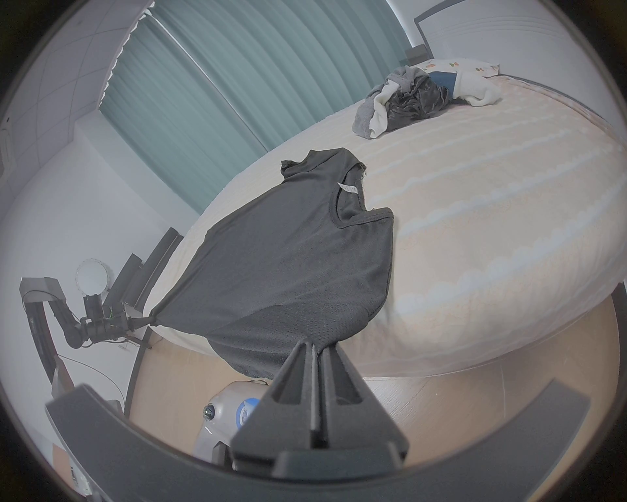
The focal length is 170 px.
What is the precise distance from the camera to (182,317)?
0.312 m

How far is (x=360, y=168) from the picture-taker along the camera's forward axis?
29.0 centimetres

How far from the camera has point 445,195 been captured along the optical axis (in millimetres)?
161

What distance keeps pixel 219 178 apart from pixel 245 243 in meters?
2.130

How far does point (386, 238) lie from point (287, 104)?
5.774 ft

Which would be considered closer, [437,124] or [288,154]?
[437,124]

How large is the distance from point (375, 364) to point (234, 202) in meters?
0.779

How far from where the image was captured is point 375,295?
137 mm

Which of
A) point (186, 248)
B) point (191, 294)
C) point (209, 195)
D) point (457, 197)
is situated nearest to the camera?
point (457, 197)

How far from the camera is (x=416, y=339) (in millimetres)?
124

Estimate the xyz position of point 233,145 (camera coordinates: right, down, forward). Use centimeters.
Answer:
(-88.7, -117.5, 159.0)

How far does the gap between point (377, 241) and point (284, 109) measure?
176.7 cm

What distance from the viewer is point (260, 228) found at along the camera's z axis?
1.164ft

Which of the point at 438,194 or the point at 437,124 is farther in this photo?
the point at 437,124

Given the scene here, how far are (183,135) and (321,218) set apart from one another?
237.8 cm

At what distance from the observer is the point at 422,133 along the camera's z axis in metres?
0.269

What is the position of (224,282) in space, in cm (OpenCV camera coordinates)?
(-17.3, 6.1, 30.2)

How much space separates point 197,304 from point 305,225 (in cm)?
28.1

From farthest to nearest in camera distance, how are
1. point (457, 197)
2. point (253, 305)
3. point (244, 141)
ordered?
point (244, 141) > point (253, 305) > point (457, 197)

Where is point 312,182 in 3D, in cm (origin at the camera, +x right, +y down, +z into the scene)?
(-0.2, -15.3, 36.3)

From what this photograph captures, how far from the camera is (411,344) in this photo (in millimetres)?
127

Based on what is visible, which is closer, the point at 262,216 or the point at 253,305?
the point at 253,305

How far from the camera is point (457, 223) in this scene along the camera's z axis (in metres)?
0.136
